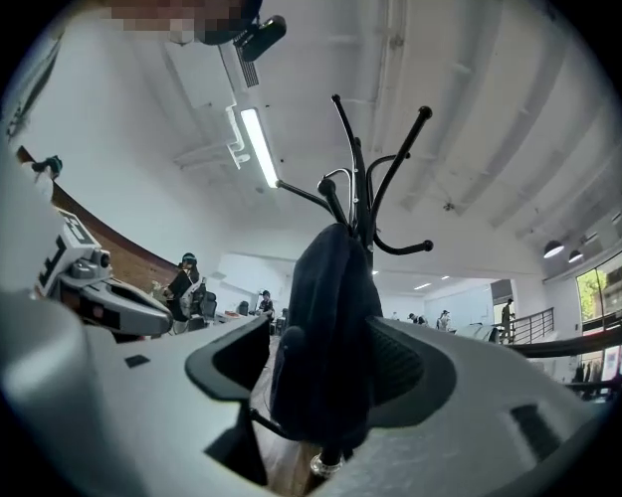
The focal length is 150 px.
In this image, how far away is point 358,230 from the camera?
10.54 inches

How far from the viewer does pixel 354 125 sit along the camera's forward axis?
1.65 metres

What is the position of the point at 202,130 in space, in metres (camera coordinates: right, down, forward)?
(-1.653, -1.785, 1.616)

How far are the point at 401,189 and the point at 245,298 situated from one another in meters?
5.03

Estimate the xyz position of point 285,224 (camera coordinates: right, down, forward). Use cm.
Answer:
(-57.8, -54.5, 329.4)

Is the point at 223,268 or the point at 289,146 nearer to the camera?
the point at 289,146

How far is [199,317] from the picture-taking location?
4.913ft

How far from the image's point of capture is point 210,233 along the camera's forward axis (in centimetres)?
274.4

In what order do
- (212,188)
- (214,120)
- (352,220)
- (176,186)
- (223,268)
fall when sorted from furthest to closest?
(223,268) → (212,188) → (176,186) → (214,120) → (352,220)

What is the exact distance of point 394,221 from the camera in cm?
299.1

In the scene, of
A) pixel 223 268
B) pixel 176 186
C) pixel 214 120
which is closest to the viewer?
pixel 214 120

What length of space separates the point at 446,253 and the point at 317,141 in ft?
11.03

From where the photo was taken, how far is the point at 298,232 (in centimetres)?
319.1

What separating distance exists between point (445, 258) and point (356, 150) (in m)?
3.54

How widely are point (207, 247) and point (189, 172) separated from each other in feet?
4.81

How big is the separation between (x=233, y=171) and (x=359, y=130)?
2178 mm

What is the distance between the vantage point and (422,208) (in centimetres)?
283.6

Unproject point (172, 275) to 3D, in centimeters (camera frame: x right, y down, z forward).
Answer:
(-238.1, 48.4, 203.2)

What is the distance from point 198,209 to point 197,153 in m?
1.14

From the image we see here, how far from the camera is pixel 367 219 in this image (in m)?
0.28

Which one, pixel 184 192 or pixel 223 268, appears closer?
pixel 184 192

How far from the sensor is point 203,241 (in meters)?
2.60

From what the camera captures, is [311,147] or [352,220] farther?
[311,147]
